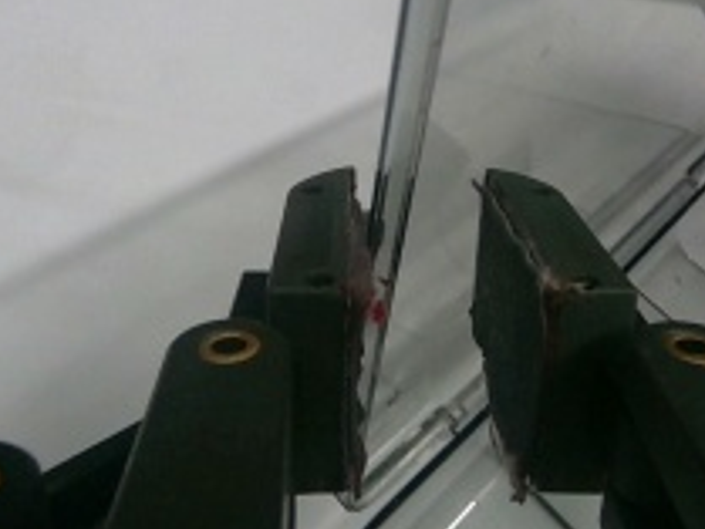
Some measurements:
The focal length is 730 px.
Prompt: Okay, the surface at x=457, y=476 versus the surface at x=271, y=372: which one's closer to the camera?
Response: I'd say the surface at x=271, y=372.

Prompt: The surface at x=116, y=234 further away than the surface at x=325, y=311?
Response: yes

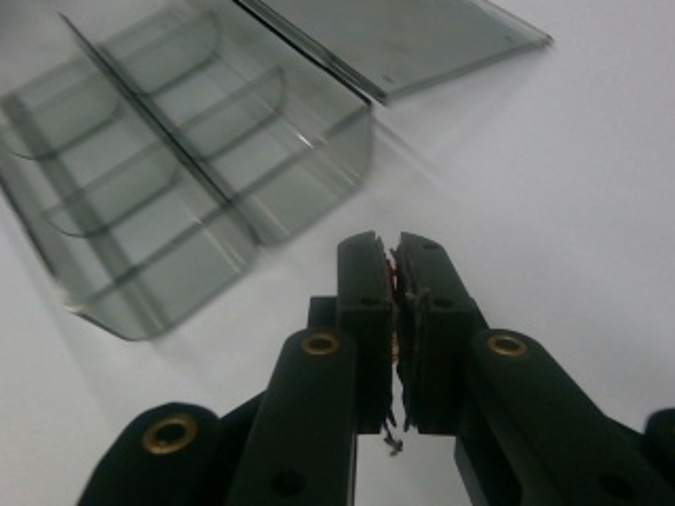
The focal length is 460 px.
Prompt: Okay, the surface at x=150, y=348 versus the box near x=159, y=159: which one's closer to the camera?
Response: I'd say the surface at x=150, y=348.

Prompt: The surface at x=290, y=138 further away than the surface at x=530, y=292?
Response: yes

